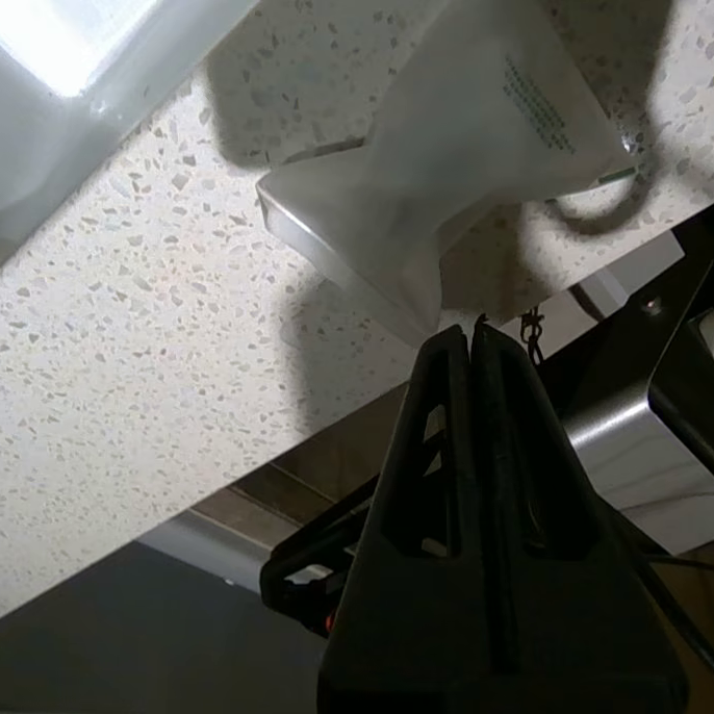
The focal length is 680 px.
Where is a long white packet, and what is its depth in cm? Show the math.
Location: (493, 133)
Edge pixels: (323, 272), (568, 56)
Apparent size = √((568 − 323)² + (272 − 56)²) = 327 px
Real size ≈ 8.4 cm
Distance = focal length × real size / apparent size = 680 × 8.4 / 327 = 17.5 cm
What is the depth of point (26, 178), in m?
0.252
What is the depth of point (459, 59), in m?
0.164
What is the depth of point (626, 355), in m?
0.311
